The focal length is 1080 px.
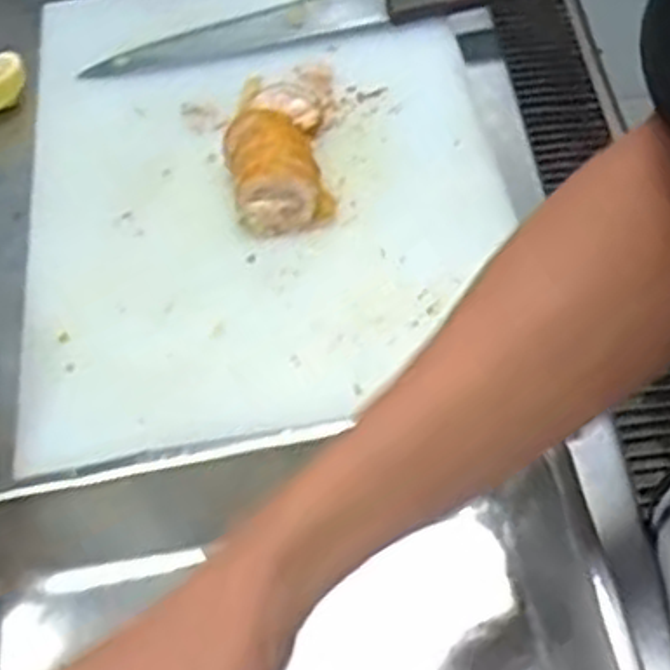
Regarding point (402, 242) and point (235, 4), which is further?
point (235, 4)

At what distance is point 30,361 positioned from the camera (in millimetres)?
636

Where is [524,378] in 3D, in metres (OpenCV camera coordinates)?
(0.071, 0.016, 0.400)

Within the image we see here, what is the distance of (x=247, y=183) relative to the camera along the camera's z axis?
0.67m

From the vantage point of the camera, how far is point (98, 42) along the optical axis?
835mm

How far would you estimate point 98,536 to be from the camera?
0.56m

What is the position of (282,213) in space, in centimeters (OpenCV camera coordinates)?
(-3.3, -7.7, 68.0)

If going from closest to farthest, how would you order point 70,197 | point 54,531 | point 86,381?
point 54,531, point 86,381, point 70,197

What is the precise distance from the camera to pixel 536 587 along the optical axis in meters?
0.53

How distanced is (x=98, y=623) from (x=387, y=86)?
418 millimetres

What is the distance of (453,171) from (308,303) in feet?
0.48

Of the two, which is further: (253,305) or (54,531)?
(253,305)

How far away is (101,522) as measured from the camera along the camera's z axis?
0.56 metres

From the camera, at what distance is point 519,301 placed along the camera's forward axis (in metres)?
0.41

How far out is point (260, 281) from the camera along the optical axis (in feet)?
2.21

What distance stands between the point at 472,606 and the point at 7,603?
0.25 m

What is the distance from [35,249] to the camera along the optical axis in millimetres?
685

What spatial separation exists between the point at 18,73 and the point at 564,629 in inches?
21.90

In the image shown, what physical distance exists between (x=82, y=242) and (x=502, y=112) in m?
0.30

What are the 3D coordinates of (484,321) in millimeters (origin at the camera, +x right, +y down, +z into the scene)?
(57, -6, 409)

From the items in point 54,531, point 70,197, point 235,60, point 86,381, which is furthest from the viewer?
point 235,60

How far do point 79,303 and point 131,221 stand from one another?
7.4 centimetres
